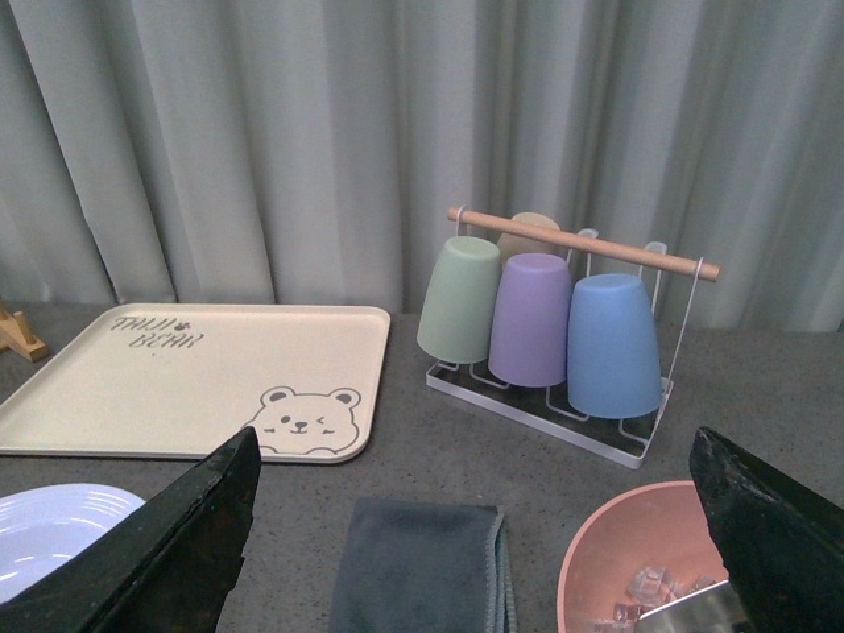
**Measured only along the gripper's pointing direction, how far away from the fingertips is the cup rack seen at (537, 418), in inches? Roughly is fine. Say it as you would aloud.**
Thirteen inches

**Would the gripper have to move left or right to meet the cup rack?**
Right

